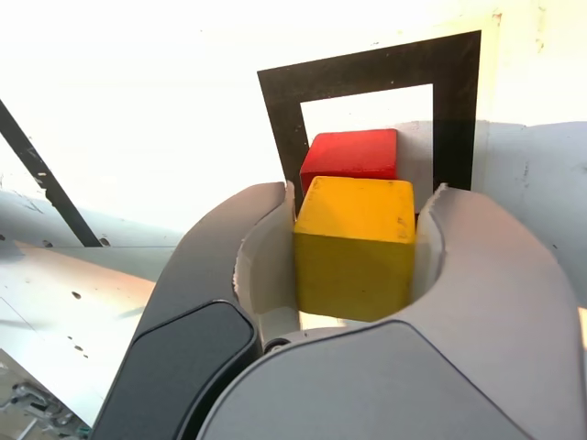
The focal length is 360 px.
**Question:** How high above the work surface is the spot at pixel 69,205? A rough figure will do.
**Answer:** 0 cm

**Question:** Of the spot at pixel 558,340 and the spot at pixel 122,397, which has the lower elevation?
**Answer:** the spot at pixel 558,340

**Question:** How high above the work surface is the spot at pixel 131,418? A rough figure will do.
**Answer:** 15 cm

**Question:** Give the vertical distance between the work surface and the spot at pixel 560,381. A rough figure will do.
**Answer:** 13 cm

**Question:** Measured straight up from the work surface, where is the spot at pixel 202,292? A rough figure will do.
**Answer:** 12 cm

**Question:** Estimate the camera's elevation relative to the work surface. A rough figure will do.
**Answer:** 17 cm

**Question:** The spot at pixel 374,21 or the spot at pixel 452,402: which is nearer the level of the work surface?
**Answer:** the spot at pixel 374,21

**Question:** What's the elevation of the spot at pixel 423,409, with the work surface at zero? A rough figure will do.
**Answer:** 14 cm

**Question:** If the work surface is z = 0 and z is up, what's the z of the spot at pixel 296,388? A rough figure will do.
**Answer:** 14 cm

